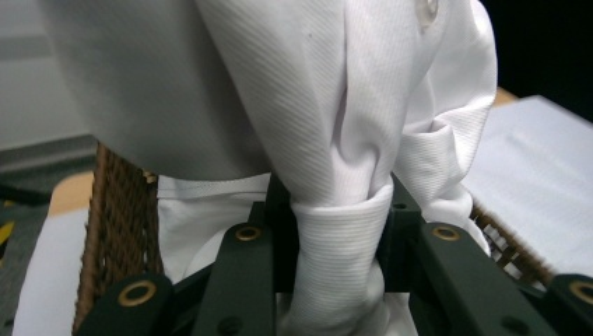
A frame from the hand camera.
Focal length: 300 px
Which one's further back, the spot at (179, 66) or the spot at (70, 219)? the spot at (70, 219)
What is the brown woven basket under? The basket is under the white cloth held by the gripper.
I'd like the distance from the camera to the spot at (452, 101). Roughly is fine. 5 inches
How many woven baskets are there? One.
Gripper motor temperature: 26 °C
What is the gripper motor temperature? 26 °C
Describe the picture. A black gripper pinches a bunched white textured garment above a brown woven basket, with white surfaces around it.
Quick check: how far is the shirt at (336, 105) from the spot at (575, 182)? Roughly is fine. 20 inches
